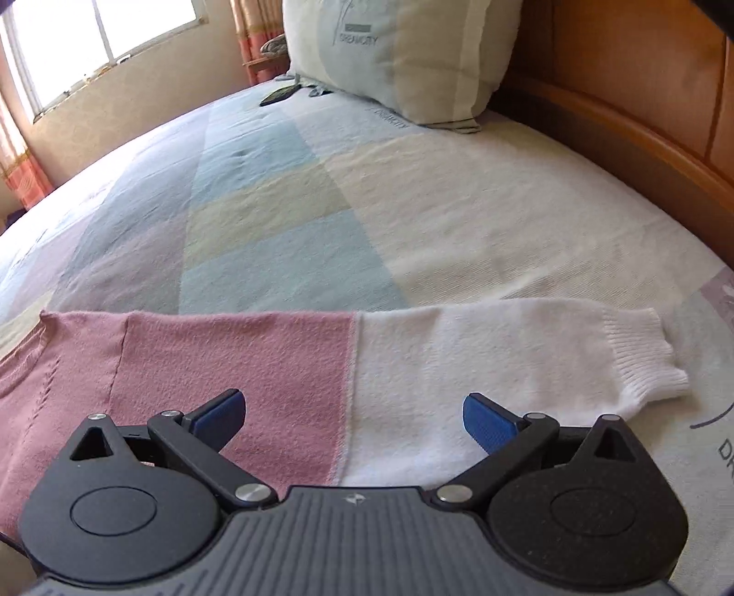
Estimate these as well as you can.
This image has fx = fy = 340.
> What's the distance from my viewpoint to the point at <495, 124>?
40.1 centimetres
> What's the distance from my viewpoint to the point at <432, 438>?
15.7 centimetres
> What's the distance from my viewpoint to the point at <597, 97>?
28.0 centimetres
> What's the distance from my viewpoint to the point at <404, 434>?
16.2 centimetres
> What's the distance from my viewpoint to the point at <574, 341>?
17.4 centimetres
> What's the distance from my viewpoint to the point at <104, 232>?
40.7 centimetres
> Find the depth of the point at <108, 345>.
23.1 centimetres
